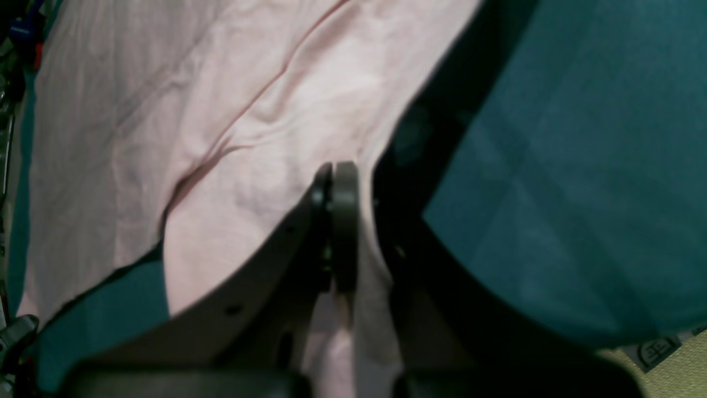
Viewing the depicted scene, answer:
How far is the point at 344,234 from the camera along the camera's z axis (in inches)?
3.57

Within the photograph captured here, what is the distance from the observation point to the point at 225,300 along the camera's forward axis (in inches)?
2.33

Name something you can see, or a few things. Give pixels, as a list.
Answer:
- pink fabric [166,111]

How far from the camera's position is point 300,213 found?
0.293 feet

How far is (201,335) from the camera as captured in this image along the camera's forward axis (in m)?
0.050

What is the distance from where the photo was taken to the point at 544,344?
0.050m
